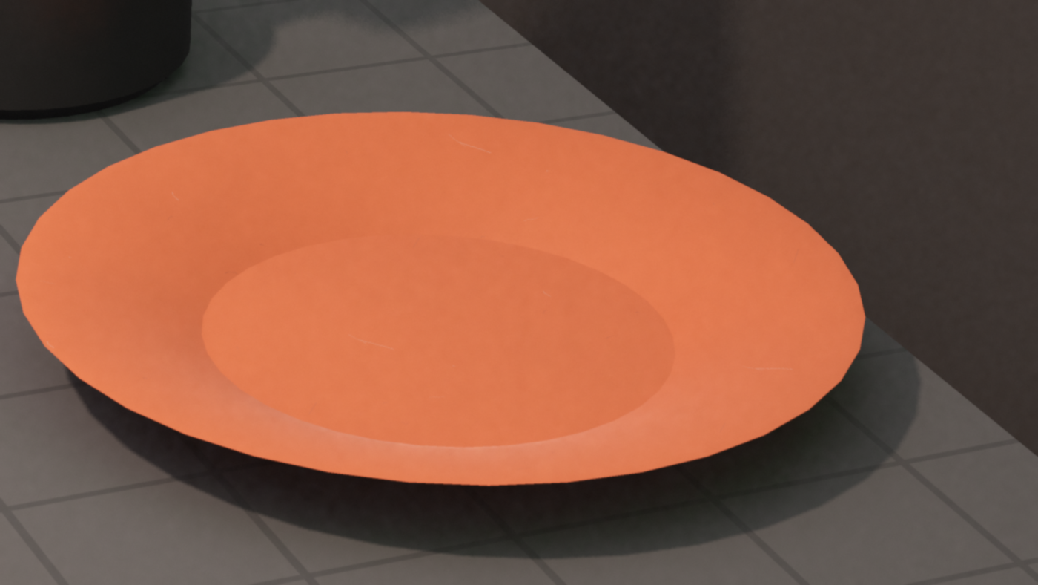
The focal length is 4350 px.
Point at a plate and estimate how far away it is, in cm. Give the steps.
Pixel: (440, 298)
Endpoints: (16, 279), (864, 317)
Span in the image = sqrt((864 - 16)^2 + (317 - 279)^2) = 849 px
True span ≈ 16.2 cm
Distance from the camera = focal length * true span / span in the image = 4350 * 16.2 / 849 = 83.0 cm
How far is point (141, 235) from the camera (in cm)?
85.7
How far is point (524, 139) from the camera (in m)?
0.90
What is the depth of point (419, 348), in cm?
83.6
